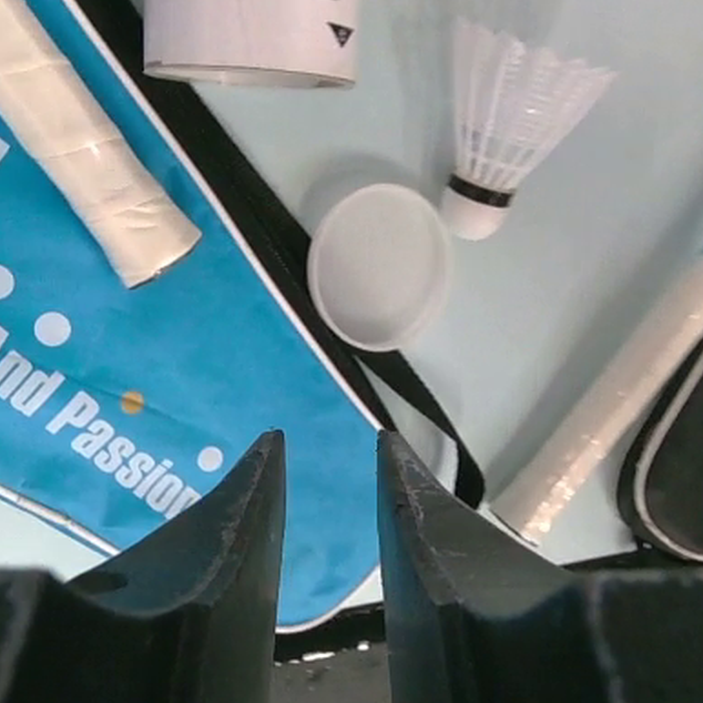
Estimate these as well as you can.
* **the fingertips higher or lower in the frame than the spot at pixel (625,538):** higher
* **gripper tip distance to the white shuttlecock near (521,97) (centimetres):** 16.2
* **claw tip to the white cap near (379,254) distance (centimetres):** 15.9
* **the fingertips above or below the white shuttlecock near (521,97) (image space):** below
